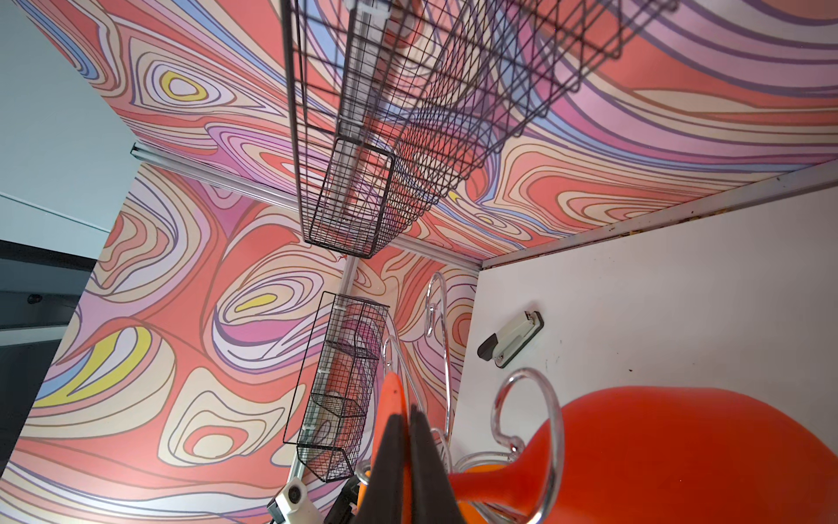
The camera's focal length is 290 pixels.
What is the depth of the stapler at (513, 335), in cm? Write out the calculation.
Real span ≈ 14.8 cm
Endpoints: (488, 361), (537, 311)
Span in pixels = sqrt((537 - 488)^2 + (361 - 311)^2) = 70 px
Distance = focal length * real span / span in pixels = 290 * 14.8 / 70 = 61.3 cm
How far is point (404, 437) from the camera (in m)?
0.082
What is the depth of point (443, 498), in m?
0.061
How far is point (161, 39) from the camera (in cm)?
40.5
